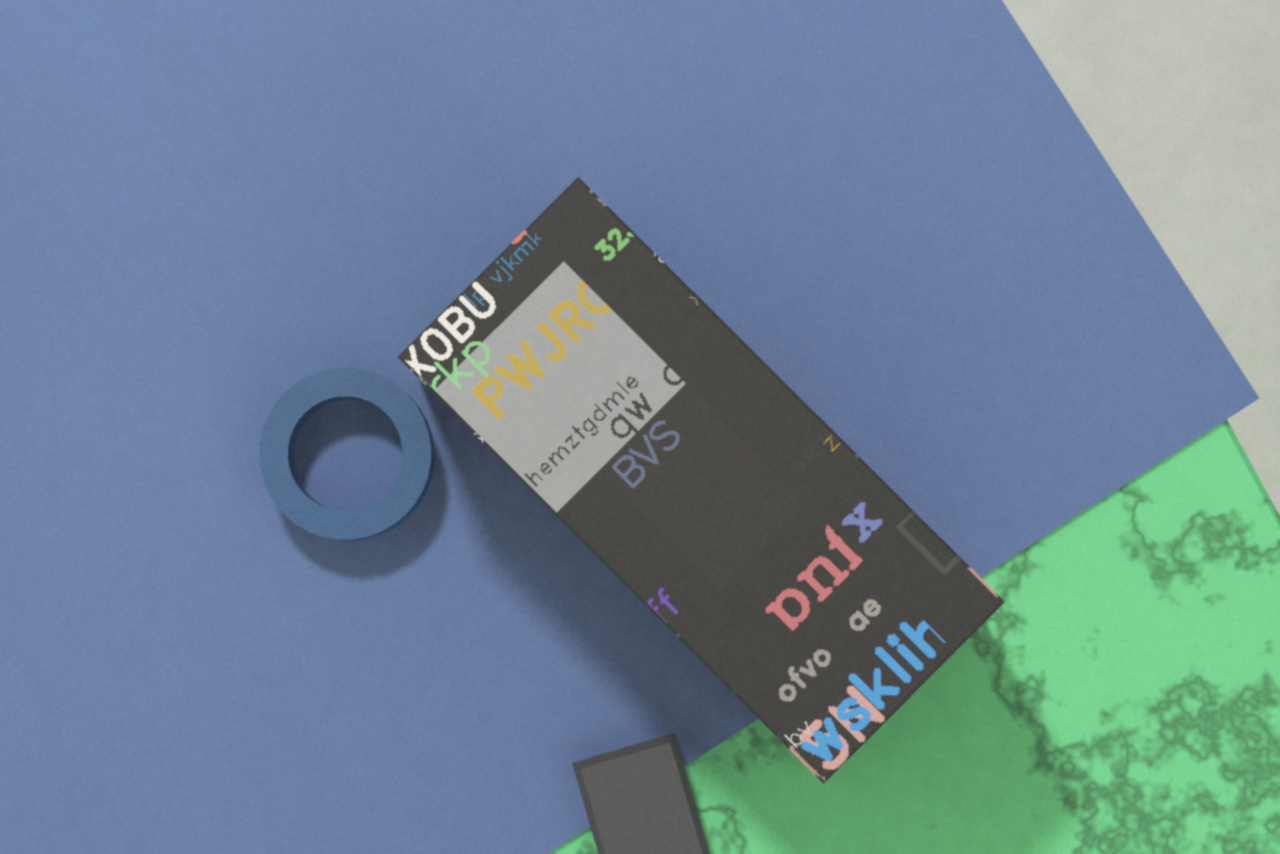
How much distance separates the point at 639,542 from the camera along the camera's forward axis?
100.4 centimetres

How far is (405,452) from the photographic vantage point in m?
1.079

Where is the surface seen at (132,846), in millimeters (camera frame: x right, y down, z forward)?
(-143, 118, 1093)

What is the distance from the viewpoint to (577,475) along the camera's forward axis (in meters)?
1.005

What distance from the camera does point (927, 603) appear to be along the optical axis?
39.49 inches

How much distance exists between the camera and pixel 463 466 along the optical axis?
1.098 meters

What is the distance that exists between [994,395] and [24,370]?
0.902ft

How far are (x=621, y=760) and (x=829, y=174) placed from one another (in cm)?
17.6

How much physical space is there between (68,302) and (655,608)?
20.9 cm

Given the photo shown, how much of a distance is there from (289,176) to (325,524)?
0.102 meters

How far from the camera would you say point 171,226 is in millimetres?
1101

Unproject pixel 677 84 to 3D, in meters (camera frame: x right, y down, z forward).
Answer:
(0.011, -0.097, 1.103)

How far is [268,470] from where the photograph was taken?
3.539ft

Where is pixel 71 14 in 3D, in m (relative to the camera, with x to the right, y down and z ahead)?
(-0.162, -0.117, 1.104)

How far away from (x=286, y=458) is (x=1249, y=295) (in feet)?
2.391

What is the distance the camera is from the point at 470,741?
1.094 m

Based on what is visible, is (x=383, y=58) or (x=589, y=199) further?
(x=383, y=58)

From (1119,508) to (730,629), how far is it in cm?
15.0

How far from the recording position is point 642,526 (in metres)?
1.004

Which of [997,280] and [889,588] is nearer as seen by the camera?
[889,588]

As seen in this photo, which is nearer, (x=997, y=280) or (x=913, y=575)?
(x=913, y=575)
